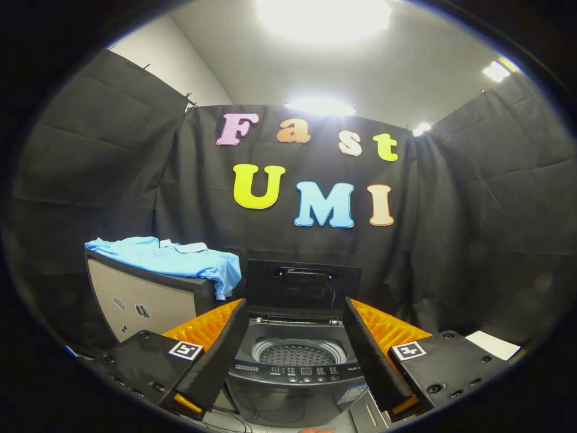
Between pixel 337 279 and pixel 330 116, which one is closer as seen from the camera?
pixel 337 279

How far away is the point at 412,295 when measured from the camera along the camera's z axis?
928mm

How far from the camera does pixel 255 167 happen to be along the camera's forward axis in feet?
3.897

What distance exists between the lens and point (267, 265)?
55.7 cm

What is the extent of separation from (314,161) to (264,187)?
358 millimetres

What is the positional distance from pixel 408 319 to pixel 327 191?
1.053 m

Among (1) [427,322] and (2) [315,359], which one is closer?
(2) [315,359]

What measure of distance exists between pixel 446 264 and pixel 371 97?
2.639 meters

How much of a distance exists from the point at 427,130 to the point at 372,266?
3.996 ft

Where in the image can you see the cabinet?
(142, 304)

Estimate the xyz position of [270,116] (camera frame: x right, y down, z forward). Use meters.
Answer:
(-0.144, -0.824, 1.252)

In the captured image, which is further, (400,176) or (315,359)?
(400,176)

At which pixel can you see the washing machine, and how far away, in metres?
(296, 367), 0.324 metres

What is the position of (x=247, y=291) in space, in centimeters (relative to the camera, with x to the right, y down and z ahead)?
(-12.9, 26.6, 56.0)

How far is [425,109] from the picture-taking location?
189.3 centimetres

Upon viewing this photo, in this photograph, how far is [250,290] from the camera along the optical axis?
56.0 centimetres

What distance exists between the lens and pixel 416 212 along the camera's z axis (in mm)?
1086

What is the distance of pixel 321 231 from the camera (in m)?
1.102

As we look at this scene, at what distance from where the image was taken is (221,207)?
3.655 ft

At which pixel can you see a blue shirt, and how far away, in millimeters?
(169, 255), 423 millimeters
